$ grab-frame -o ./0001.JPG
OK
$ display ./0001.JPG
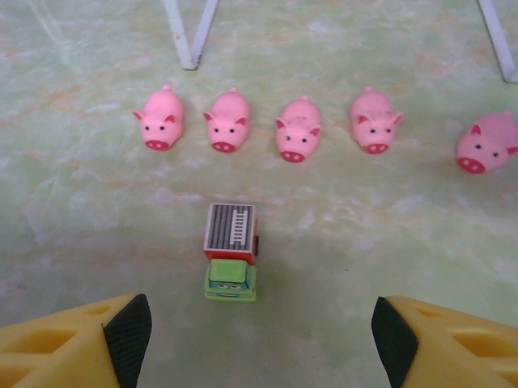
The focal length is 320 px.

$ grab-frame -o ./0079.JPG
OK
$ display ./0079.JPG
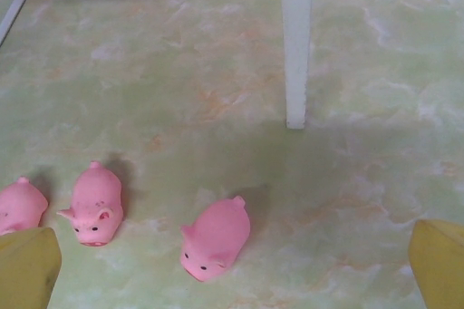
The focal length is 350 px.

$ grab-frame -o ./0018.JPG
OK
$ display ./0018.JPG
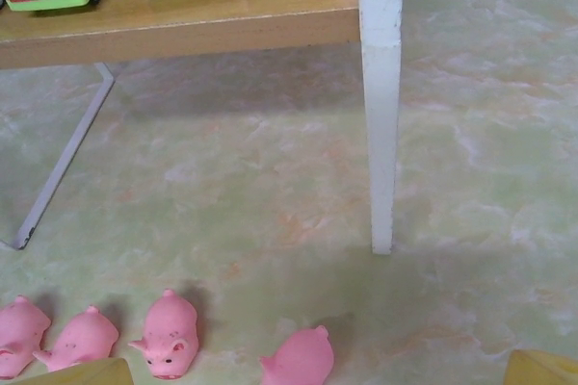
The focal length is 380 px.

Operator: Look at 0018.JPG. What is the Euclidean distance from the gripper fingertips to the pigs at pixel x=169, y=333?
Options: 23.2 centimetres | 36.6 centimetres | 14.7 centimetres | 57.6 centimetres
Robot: 14.7 centimetres
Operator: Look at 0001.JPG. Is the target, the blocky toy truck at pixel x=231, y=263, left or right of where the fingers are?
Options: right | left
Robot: left
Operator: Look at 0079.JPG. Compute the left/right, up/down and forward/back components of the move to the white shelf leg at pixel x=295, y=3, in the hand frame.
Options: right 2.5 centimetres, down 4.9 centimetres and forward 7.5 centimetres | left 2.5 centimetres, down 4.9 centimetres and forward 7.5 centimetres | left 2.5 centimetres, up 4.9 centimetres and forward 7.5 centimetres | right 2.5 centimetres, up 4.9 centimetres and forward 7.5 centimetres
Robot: right 2.5 centimetres, up 4.9 centimetres and forward 7.5 centimetres
